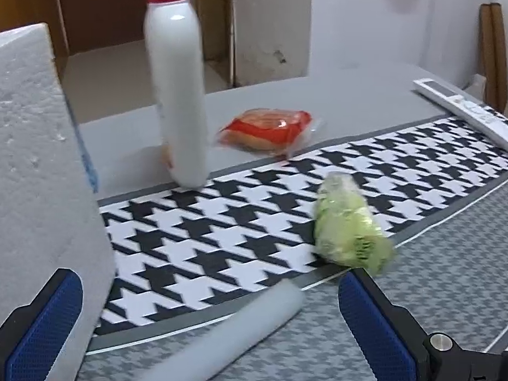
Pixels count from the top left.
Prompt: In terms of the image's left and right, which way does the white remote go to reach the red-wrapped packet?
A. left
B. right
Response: A

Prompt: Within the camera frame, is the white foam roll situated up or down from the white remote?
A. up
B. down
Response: B

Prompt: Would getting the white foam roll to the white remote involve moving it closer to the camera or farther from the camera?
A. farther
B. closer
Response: A

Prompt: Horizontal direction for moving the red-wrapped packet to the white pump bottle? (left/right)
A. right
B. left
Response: B

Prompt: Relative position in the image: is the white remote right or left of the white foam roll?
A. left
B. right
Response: B

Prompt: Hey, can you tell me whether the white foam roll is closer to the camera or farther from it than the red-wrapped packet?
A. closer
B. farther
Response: A

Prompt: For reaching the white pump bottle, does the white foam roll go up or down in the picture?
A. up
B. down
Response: A

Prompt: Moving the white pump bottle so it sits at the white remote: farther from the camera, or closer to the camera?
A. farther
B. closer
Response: A

